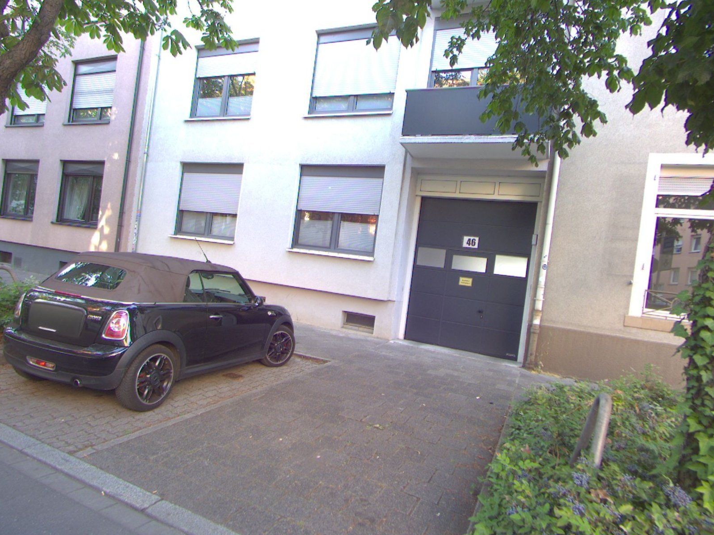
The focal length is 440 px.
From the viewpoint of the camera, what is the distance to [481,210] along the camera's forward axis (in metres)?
9.11

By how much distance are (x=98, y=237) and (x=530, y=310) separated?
38.7 feet

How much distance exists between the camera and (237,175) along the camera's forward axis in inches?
433

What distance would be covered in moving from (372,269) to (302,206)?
7.52ft

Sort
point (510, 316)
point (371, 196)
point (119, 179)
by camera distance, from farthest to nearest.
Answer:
point (119, 179) > point (371, 196) > point (510, 316)

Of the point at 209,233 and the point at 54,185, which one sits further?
the point at 54,185

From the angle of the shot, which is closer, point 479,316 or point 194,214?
point 479,316

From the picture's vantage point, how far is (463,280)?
9150 mm

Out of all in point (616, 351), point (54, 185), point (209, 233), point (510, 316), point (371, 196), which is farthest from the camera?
point (54, 185)

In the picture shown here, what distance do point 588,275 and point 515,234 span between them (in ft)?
5.26

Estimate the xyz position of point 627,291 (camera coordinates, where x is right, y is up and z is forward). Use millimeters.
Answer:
(4549, -394, 7486)

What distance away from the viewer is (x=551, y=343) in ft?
25.6

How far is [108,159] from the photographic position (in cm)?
1280

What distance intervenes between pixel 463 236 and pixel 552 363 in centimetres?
294

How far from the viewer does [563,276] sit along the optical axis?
25.8 feet

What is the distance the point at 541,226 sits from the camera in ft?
28.1

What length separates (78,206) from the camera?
1414 centimetres

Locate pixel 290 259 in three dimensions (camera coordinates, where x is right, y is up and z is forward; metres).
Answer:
(-1.53, 0.17, 10.07)

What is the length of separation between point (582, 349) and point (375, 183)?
5.01m

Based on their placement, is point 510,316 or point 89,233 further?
point 89,233

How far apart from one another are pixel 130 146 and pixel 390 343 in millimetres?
9127

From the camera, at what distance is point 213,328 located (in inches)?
193

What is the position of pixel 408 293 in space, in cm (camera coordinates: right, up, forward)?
(111, -55, 956)
